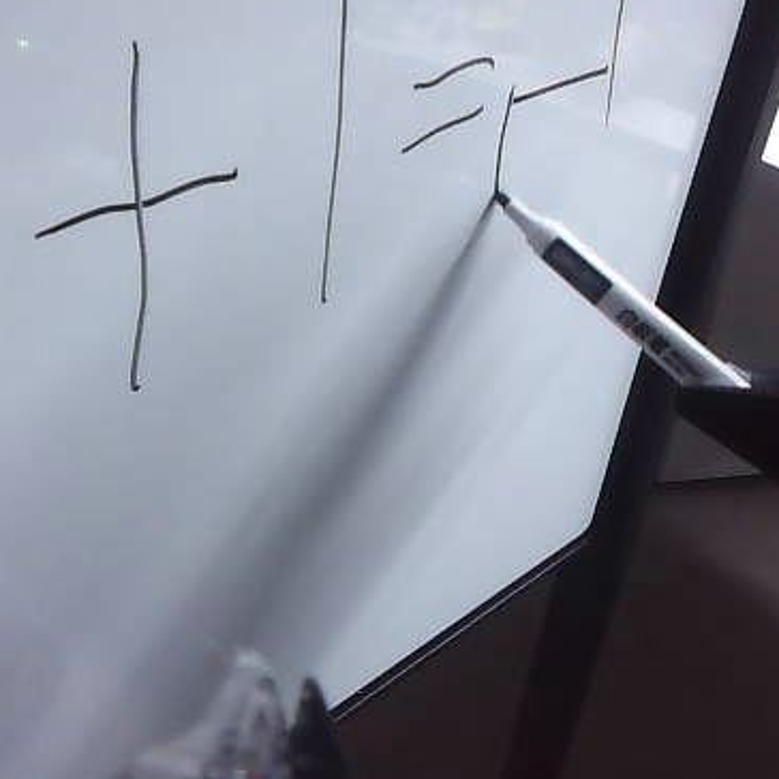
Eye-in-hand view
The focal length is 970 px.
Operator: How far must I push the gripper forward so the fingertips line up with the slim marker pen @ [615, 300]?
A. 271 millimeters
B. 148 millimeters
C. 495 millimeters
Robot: A.
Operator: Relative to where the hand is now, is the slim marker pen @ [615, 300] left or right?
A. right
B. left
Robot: A.
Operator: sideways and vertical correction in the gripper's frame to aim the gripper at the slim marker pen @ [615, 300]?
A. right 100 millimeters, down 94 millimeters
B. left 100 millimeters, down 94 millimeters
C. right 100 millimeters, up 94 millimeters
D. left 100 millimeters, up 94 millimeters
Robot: A.
